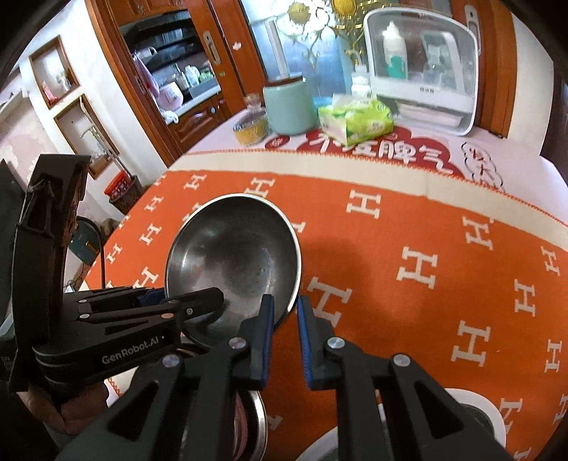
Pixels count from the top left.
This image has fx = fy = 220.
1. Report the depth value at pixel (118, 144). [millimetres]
Approx. 1094 millimetres
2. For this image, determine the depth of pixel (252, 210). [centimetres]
Approx. 16.5 centimetres
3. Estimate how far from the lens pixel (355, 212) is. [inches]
Approx. 10.7 inches
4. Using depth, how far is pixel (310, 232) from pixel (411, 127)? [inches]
Approx. 14.8 inches
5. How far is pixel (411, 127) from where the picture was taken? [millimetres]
Approx. 381 millimetres
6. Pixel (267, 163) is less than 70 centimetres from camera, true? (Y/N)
Y
